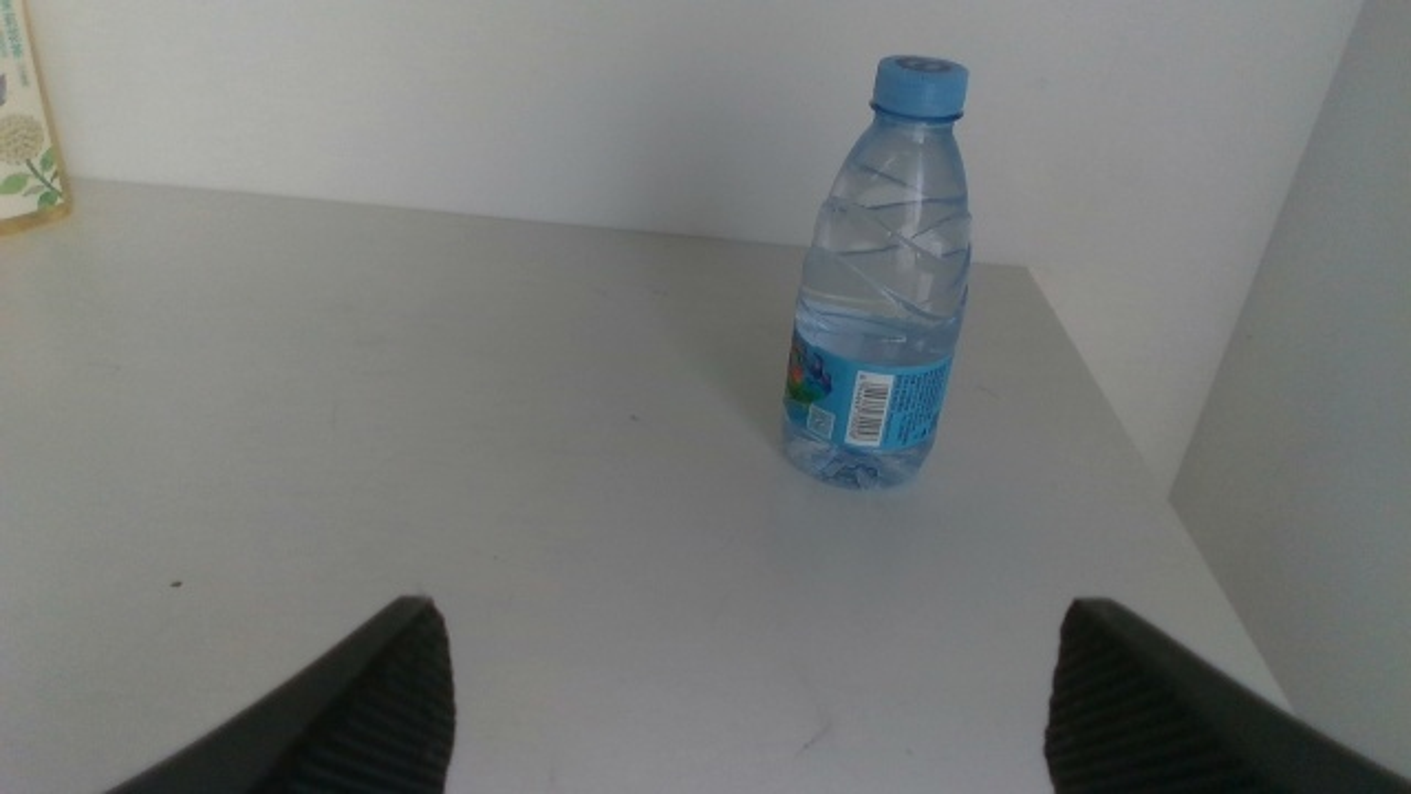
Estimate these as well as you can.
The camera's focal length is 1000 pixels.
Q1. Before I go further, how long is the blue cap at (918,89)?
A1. 31 millimetres

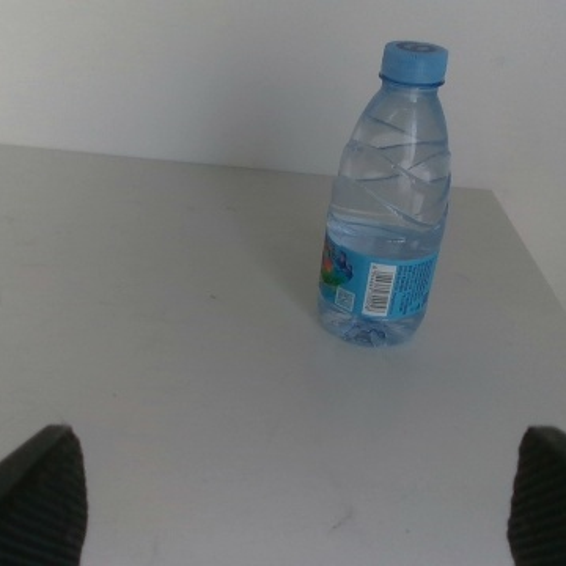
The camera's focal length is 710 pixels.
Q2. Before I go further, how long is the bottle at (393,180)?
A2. 166 millimetres

